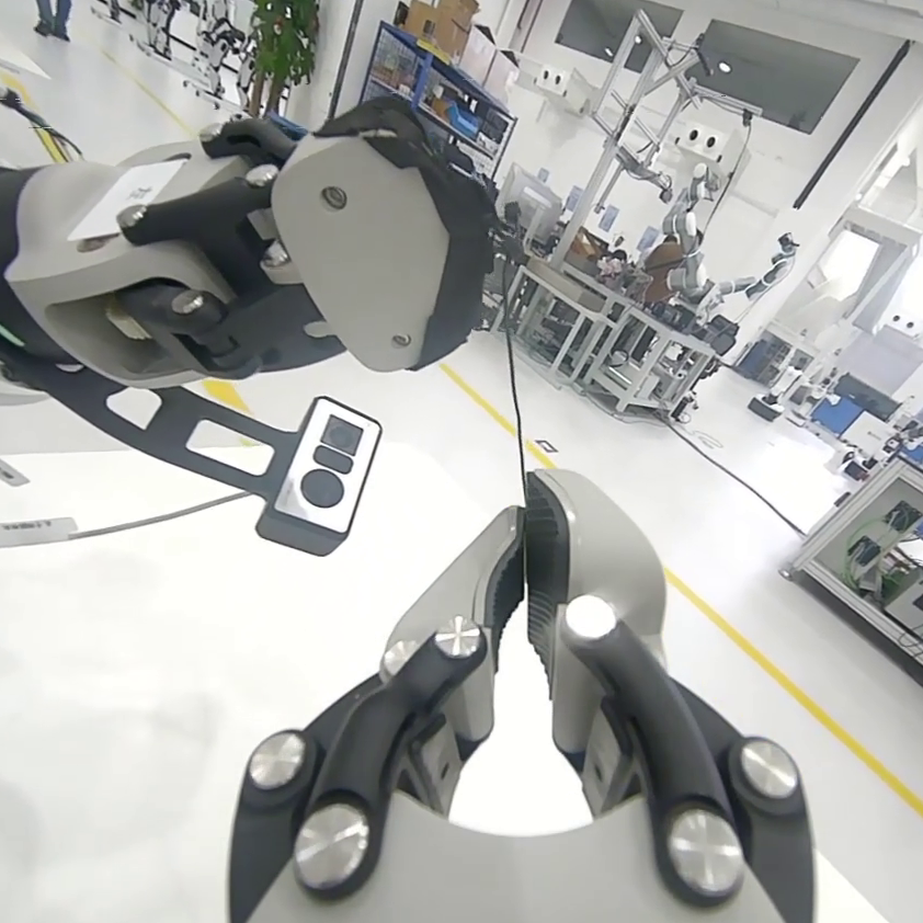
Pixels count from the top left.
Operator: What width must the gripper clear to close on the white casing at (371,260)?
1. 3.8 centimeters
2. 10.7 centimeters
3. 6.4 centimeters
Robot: 1
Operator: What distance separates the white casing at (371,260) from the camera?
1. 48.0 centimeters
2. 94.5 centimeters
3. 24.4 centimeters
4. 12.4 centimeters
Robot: 4
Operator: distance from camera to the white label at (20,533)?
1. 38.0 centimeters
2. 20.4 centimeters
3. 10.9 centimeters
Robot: 2
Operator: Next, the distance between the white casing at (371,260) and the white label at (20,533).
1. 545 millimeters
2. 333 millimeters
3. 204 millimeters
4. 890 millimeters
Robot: 3
